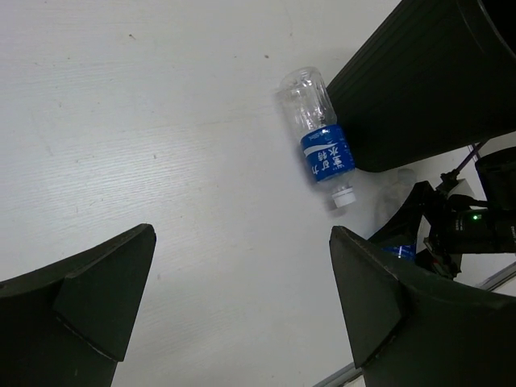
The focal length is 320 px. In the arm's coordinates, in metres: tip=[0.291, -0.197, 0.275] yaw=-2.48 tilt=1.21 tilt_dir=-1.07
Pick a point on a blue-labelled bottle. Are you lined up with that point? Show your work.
Blue-labelled bottle: at (305, 100)
Going straight down, the gripper lands at: (164, 267)
Gap right in the picture ≈ 0.173 m
Gap up in the picture ≈ 0.244 m
Picture right, in the arm's axes = (cos(yaw), sin(yaw)) = (cos(-2.48), sin(-2.48)) = (-0.789, -0.614)
Picture up, in the arm's axes = (-sin(yaw), cos(yaw)) = (0.614, -0.789)
Move = gap right · picture right + gap up · picture up = 0.173 · (-0.789, -0.614) + 0.244 · (0.614, -0.789) = (0.013, -0.299) m
Goal = tip + move = (0.291, -0.197) + (0.013, -0.299) = (0.304, -0.496) m
Distance to move = √(0.013² + (-0.299)²) = 0.299 m
Lined up (within 0.02 m)? 0.299 ≥ 0.02, so no
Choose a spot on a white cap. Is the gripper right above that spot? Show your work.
White cap: at (344, 197)
Going straight down, the gripper lands at: (164, 267)
Gap right in the picture ≈ 0.234 m
Gap up in the picture ≈ 0.103 m
Picture right, in the arm's axes = (cos(yaw), sin(yaw)) = (cos(-2.48), sin(-2.48)) = (-0.789, -0.614)
Picture up, in the arm's axes = (-sin(yaw), cos(yaw)) = (0.614, -0.789)
Move = gap right · picture right + gap up · picture up = 0.234 · (-0.789, -0.614) + 0.103 · (0.614, -0.789) = (-0.121, -0.225) m
Goal = tip + move = (0.291, -0.197) + (-0.121, -0.225) = (0.170, -0.422) m
Distance to move = √((-0.121)² + (-0.225)²) = 0.255 m
Lined up (within 0.02 m)? 0.255 ≥ 0.02, so no
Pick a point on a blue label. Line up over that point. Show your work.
Blue label: at (325, 145)
Going straight down, the gripper lands at: (164, 267)
Gap right in the picture ≈ 0.195 m
Gap up in the picture ≈ 0.169 m
Picture right, in the arm's axes = (cos(yaw), sin(yaw)) = (cos(-2.48), sin(-2.48)) = (-0.789, -0.614)
Picture up, in the arm's axes = (-sin(yaw), cos(yaw)) = (0.614, -0.789)
Move = gap right · picture right + gap up · picture up = 0.195 · (-0.789, -0.614) + 0.169 · (0.614, -0.789) = (-0.050, -0.253) m
Goal = tip + move = (0.291, -0.197) + (-0.050, -0.253) = (0.241, -0.450) m
Distance to move = √((-0.050)² + (-0.253)²) = 0.258 m
Lined up before moving (within 0.02 m)? 0.258 ≥ 0.02, so no
